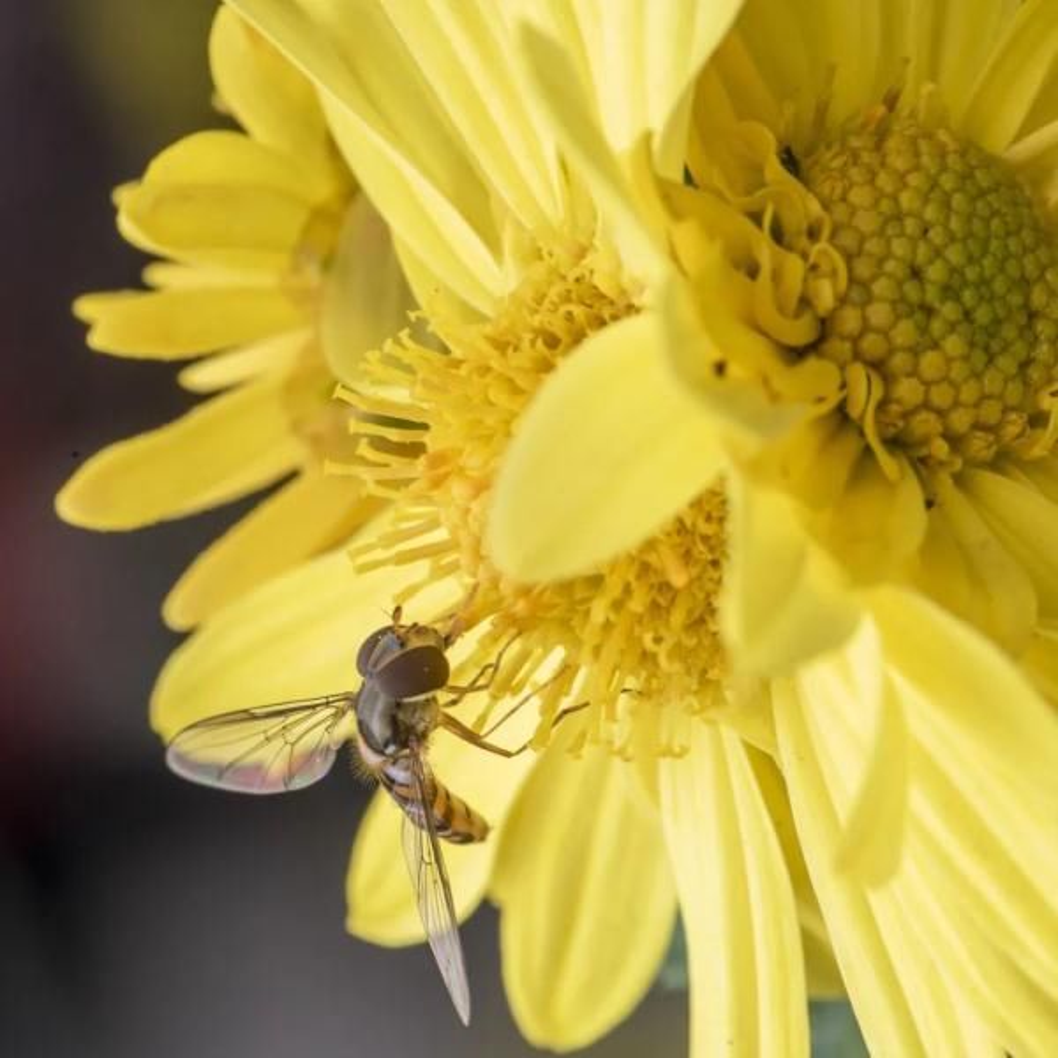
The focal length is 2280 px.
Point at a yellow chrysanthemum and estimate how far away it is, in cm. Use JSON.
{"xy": [249, 327], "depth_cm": 7.3}
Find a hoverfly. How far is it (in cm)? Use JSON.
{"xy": [381, 750], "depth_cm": 6.7}
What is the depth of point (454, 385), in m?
0.062
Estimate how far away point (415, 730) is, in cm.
6.7
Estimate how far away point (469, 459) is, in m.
0.062
